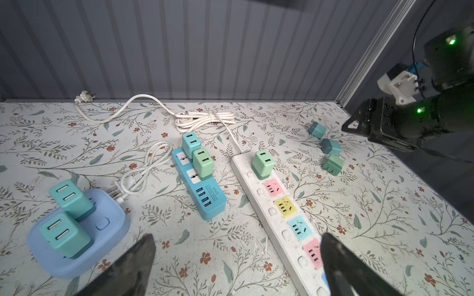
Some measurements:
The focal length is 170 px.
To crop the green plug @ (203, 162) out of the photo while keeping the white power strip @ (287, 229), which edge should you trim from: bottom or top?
top
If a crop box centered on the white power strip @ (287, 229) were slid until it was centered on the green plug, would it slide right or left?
left
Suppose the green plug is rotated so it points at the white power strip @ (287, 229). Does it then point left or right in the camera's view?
right
